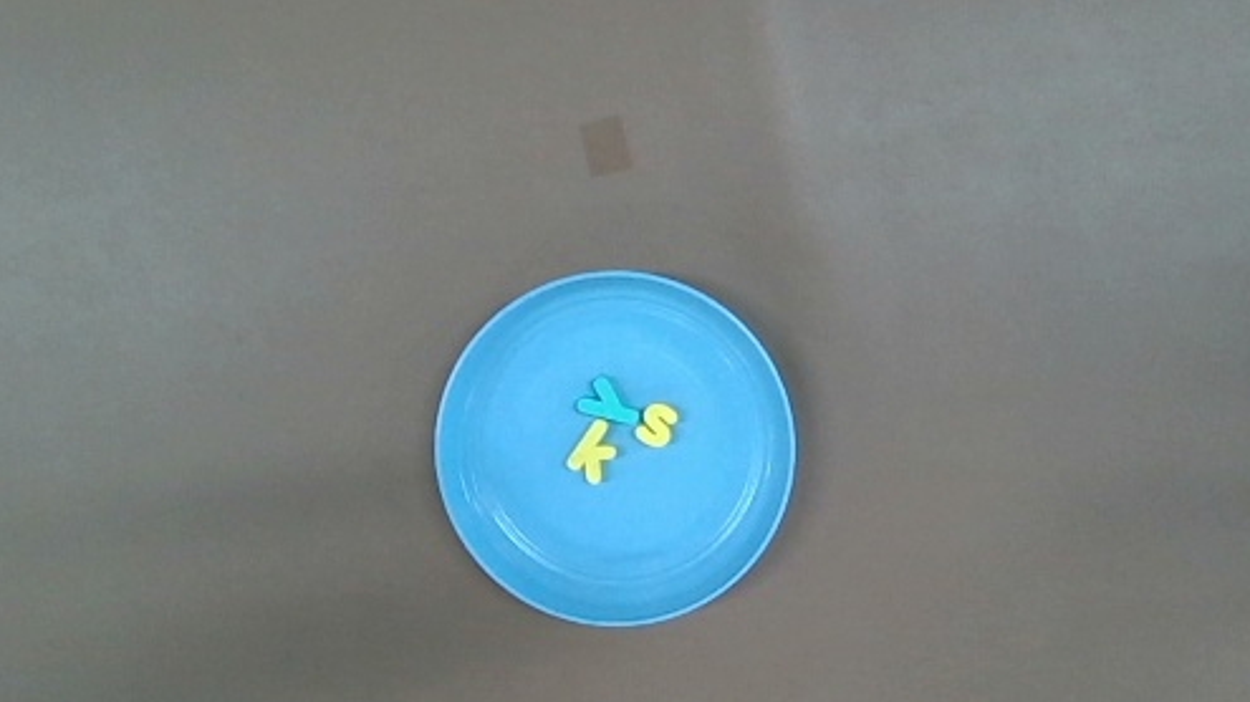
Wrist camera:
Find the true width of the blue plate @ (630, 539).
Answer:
It measures about 7.8 inches.
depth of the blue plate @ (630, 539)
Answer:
It's 22.0 inches away.
